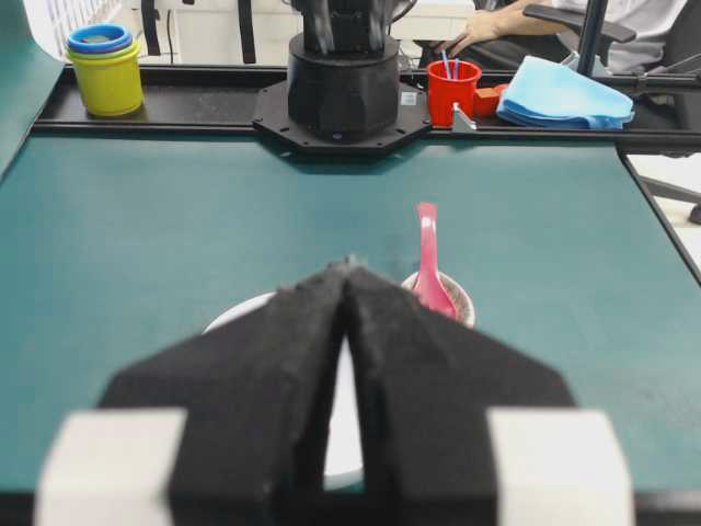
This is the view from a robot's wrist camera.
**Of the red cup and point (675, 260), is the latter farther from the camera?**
no

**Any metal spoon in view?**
no

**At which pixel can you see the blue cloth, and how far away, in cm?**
(564, 99), 87 centimeters

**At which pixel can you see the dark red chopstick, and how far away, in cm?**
dark red chopstick not found

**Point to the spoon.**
(427, 256)

